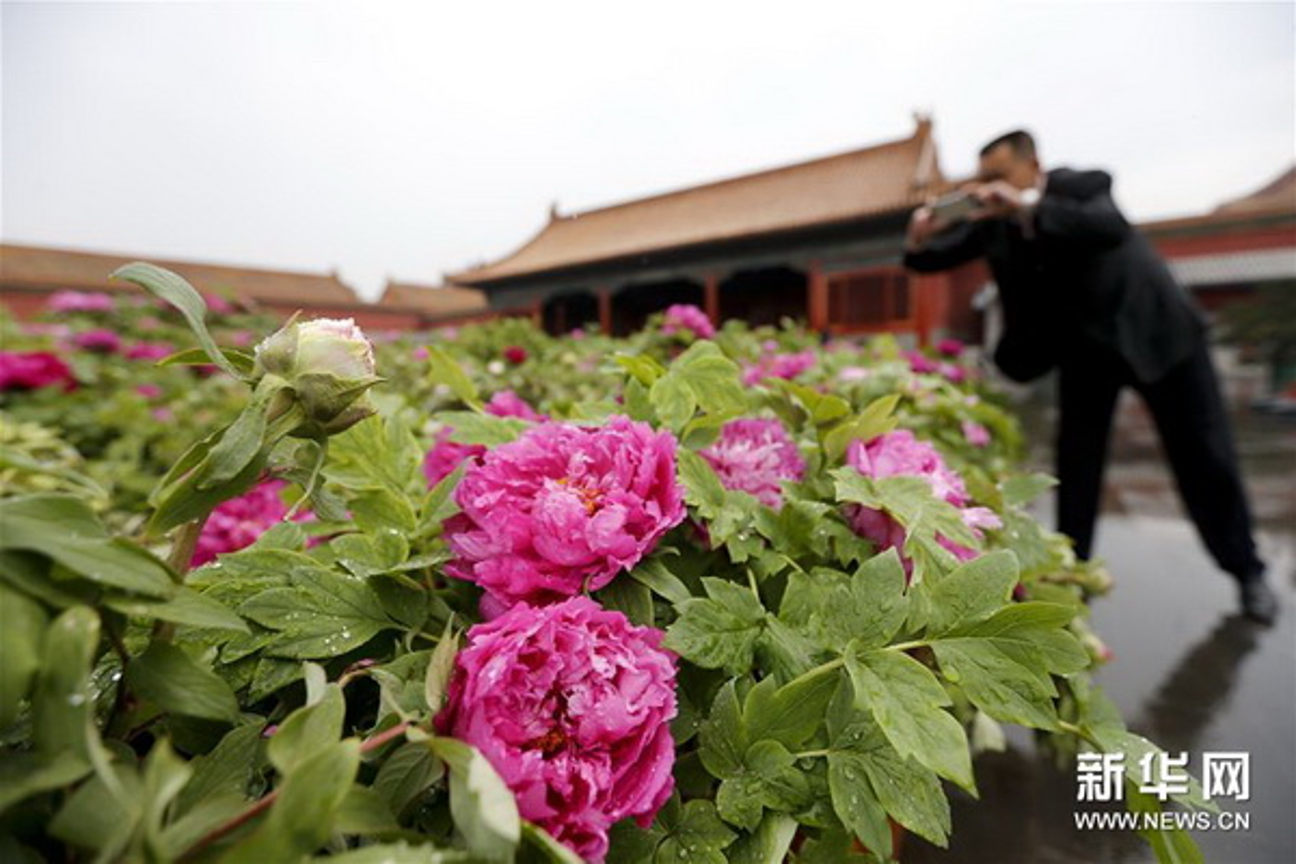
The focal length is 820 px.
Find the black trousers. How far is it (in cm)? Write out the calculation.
Position in the image: (1180, 441)
Edge pixels: (1059, 376), (1262, 562)
Apparent size = sqrt((1262 - 1059)**2 + (562 - 376)**2) = 275 px
True size ~ 88.5 cm
Depth = focal length * true size / apparent size = 820 * 88.5 / 275 = 263.9 cm
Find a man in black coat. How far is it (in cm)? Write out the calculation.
Position in the image: (1100, 340)
Edge pixels: (983, 150), (1273, 616)
Apparent size = sqrt((1273 - 983)**2 + (616 - 150)**2) = 549 px
True size ~ 172.3 cm
Depth = focal length * true size / apparent size = 820 * 172.3 / 549 = 257.4 cm
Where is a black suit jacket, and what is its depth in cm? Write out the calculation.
Position in the image: (1074, 284)
Edge pixels: (951, 227), (1199, 340)
Apparent size = sqrt((1199 - 951)**2 + (340 - 227)**2) = 273 px
True size ~ 84.4 cm
Depth = focal length * true size / apparent size = 820 * 84.4 / 273 = 253.5 cm
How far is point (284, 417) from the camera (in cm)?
75.5
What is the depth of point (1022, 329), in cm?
264.9
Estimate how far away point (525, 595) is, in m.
0.821
